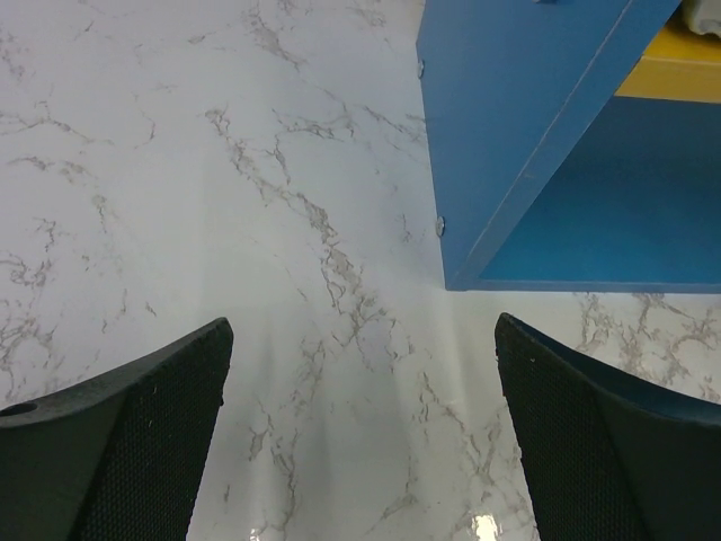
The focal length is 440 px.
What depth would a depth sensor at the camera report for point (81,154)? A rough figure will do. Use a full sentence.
From where the picture was taken, point (81,154) is about 251 millimetres away.

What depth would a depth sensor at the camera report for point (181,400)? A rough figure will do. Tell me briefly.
The z-distance from the camera to point (181,400) is 111 millimetres.

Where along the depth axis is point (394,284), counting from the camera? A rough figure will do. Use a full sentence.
From where the picture was taken, point (394,284) is about 233 millimetres away.

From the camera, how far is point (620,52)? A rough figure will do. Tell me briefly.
The photo places point (620,52) at a depth of 107 millimetres.

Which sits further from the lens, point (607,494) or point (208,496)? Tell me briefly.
For point (208,496) versus point (607,494), the deeper object is point (208,496).

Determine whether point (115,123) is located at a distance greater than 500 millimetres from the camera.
no

